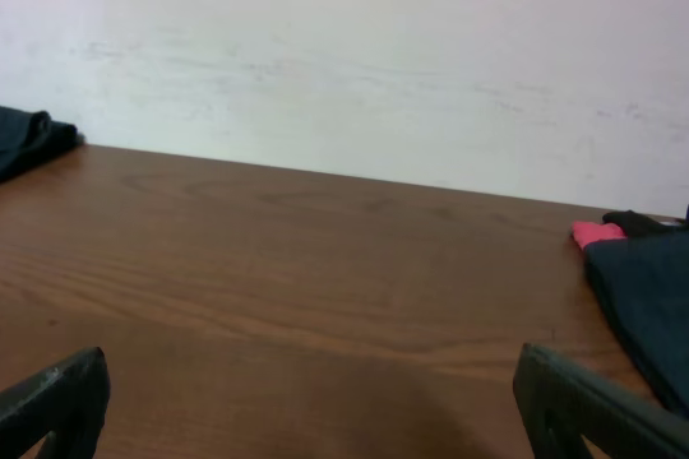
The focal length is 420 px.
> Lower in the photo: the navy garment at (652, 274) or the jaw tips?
the jaw tips
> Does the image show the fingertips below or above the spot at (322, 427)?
above
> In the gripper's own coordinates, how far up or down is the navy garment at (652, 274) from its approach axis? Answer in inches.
4.8 in down
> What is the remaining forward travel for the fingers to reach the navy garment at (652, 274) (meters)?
approx. 0.251 m
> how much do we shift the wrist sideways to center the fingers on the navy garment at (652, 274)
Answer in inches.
12.3 in right
